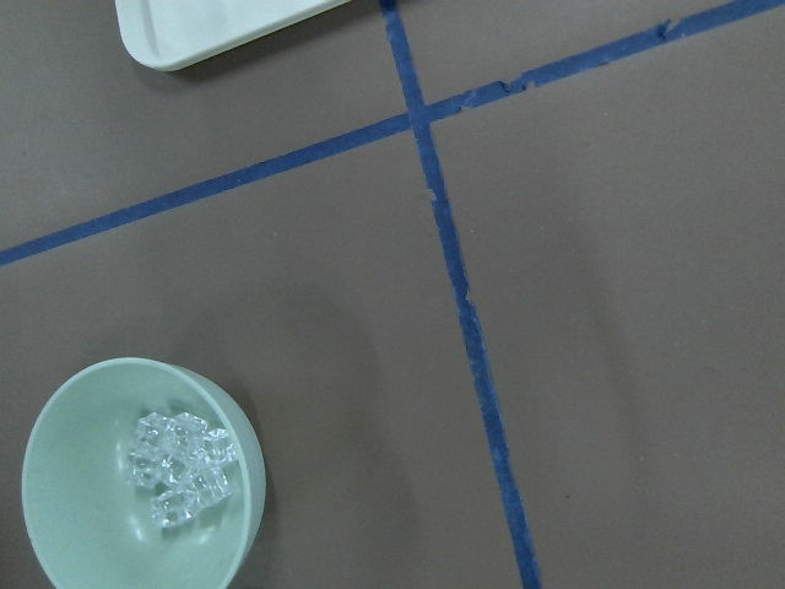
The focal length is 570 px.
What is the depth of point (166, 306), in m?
0.35
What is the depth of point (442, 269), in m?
0.31
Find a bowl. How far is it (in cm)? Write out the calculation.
Location: (96, 539)
Edges: (22, 473), (264, 473)
Span in pixels = 264 - 22 = 242 px
True span ≈ 13.4 cm
Depth = focal length · true span / span in pixels = 570 · 13.4 / 242 = 31.6 cm
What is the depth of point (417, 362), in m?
0.31
